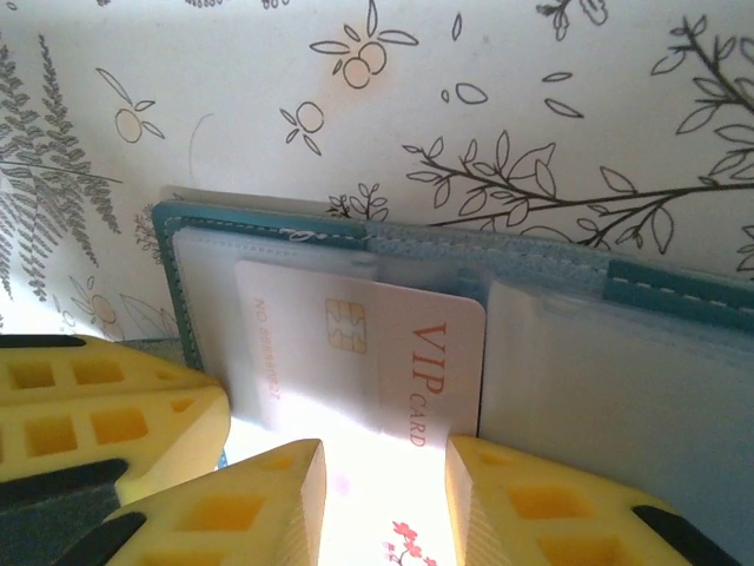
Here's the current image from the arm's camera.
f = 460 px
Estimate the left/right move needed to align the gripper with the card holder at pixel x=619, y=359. Maybe 0.037m to the right.
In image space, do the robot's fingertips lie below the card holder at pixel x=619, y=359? Yes.
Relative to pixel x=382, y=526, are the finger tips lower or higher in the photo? The finger tips are higher in the photo.
